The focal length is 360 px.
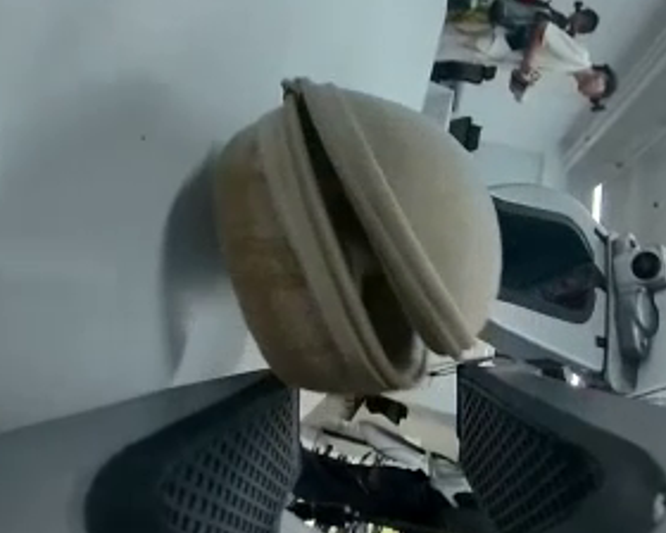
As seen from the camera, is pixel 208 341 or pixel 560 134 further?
pixel 560 134

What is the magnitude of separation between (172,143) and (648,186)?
5482mm

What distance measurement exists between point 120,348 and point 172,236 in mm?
29

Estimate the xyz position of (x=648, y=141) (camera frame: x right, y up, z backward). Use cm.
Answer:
(338.9, 122.9, -283.1)

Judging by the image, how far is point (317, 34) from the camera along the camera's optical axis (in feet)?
0.41

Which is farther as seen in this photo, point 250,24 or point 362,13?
point 362,13

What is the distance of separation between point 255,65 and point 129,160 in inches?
1.98

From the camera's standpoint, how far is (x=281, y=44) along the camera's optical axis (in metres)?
0.10

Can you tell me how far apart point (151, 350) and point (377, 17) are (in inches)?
8.35

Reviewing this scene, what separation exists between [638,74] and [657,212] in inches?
69.23

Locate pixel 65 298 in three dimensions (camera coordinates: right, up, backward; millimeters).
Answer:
(-50, -8, -62)

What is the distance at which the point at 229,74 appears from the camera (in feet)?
0.28

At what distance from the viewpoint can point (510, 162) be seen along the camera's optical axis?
496.5cm

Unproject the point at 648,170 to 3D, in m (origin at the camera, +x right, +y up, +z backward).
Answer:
(4.143, 1.121, -3.549)

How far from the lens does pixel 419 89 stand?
46.0cm

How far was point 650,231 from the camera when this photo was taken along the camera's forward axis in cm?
347.8

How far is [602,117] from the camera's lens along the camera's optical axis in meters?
3.50

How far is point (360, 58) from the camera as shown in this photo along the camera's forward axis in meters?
0.18

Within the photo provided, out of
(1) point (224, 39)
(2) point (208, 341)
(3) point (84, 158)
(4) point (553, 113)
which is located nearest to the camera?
(3) point (84, 158)

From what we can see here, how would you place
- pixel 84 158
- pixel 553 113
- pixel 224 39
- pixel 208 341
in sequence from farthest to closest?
pixel 553 113 > pixel 208 341 > pixel 224 39 > pixel 84 158

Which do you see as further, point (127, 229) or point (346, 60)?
point (346, 60)

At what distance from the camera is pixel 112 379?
0.10 metres

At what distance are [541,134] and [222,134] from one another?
598.8 cm
